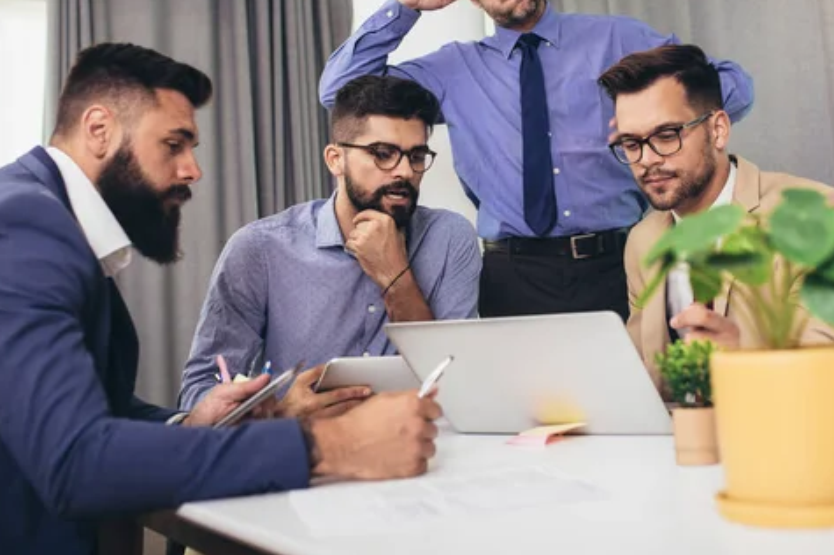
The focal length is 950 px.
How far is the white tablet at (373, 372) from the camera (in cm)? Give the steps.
Edges: (316, 383), (419, 380)
Actual size ≈ 17.7 cm
Size in pixels = √((419 − 316)² + (383 − 380)²) = 103 px
Distance = focal length × actual size ÷ size in pixels = 950 × 17.7 ÷ 103 = 163.3 cm
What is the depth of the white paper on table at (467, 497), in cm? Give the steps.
Edges: (297, 515), (593, 485)
Actual size ≈ 31.2 cm
Size in pixels = √((593 − 297)² + (515 − 485)²) = 298 px
Distance = focal length × actual size ÷ size in pixels = 950 × 31.2 ÷ 298 = 99.5 cm
